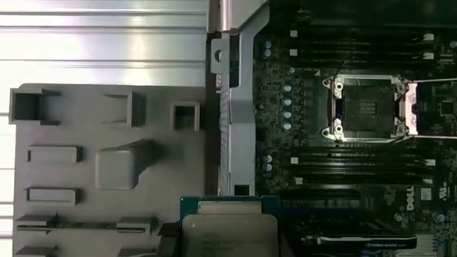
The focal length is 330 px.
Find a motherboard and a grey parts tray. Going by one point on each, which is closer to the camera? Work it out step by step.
Motherboard: at (335, 92), depth ≈ 36.4 cm
Grey parts tray: at (109, 155), depth ≈ 23.5 cm
Depths: 23.5 < 36.4
Closer to the camera: grey parts tray
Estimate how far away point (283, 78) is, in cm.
36.6
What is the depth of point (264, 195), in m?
0.36
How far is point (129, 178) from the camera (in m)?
0.23
